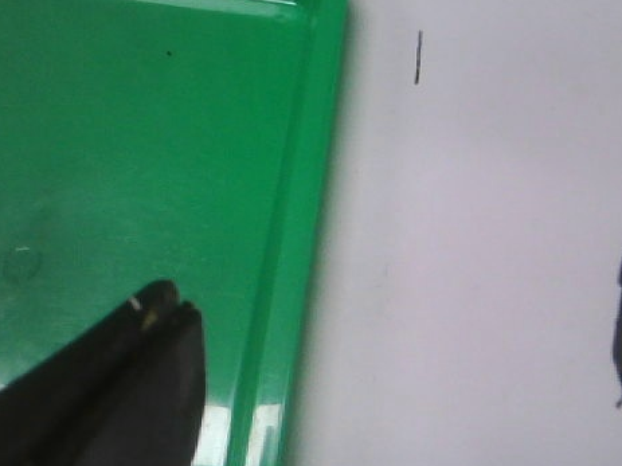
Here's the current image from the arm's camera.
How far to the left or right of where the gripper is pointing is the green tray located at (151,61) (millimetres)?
Relative to the jaws, the side-to-side position of the green tray located at (151,61) is 135 millimetres left.
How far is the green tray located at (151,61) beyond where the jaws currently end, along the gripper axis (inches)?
The forward distance from the fingertips along the gripper's pointing direction to the green tray located at (151,61) is 10.0 inches.
